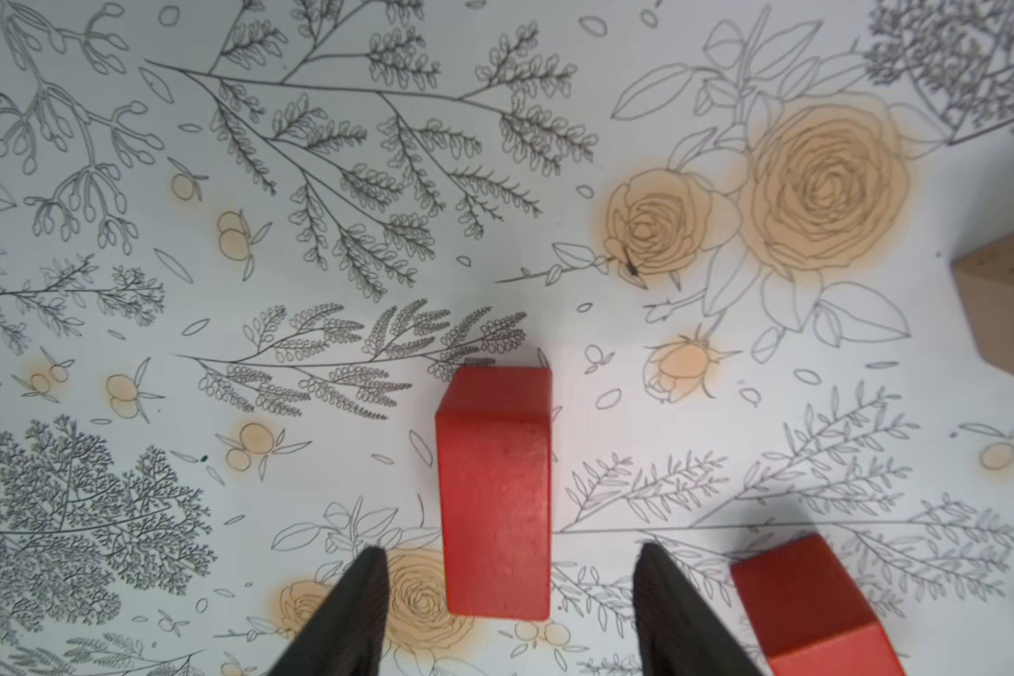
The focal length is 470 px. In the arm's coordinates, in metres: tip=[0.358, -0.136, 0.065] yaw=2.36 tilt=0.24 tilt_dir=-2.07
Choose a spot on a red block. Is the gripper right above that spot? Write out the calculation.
Red block: at (494, 501)
Spot straight below the gripper: (510, 493)
Error right in the image ~ -0.004 m
Error up in the image ~ -0.003 m
Image right, in the arm's axes = (cos(yaw), sin(yaw)) = (cos(2.36), sin(2.36)) = (-0.710, 0.704)
Image up, in the arm's axes = (-sin(yaw), cos(yaw)) = (-0.704, -0.710)
Move = error right * image right + error up * image up = -0.004 * (-0.710, 0.704) + (-0.003) * (-0.704, -0.710) = (0.005, -0.001) m
Target = tip + move = (0.358, -0.136) + (0.005, -0.001) = (0.363, -0.137) m
Length of the move = sqrt(0.005**2 + (-0.001)**2) = 0.005 m
Lined up (within 0.02 m)? 0.005 < 0.02, so yes
